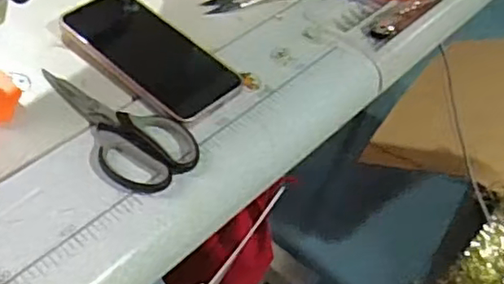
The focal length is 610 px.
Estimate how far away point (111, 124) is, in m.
0.453
